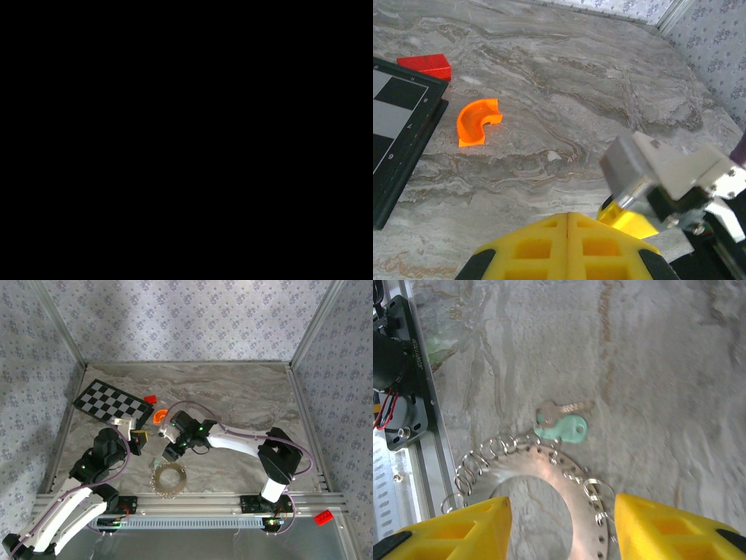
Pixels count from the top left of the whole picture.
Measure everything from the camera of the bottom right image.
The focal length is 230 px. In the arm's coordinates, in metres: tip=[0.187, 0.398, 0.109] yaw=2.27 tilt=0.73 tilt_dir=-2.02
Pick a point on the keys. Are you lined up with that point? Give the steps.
Keys: pixel (563, 426)
Spot straight below the gripper: (603, 488)
Error right in the picture ≈ -0.031 m
Error up in the picture ≈ 0.051 m
Picture right, in the arm's axes = (cos(yaw), sin(yaw)) = (cos(2.27), sin(2.27)) = (-0.644, 0.765)
Picture up, in the arm's axes = (-sin(yaw), cos(yaw)) = (-0.765, -0.644)
Move = error right × picture right + error up × picture up = -0.031 × (-0.644, 0.765) + 0.051 × (-0.765, -0.644) = (-0.019, -0.057) m
New position = tip + move = (0.187, 0.398) + (-0.019, -0.057) = (0.168, 0.341) m
Distance to move = √((-0.019)² + (-0.057)²) = 0.060 m
Lined up (within 0.02 m)? 0.060 ≥ 0.02, so no
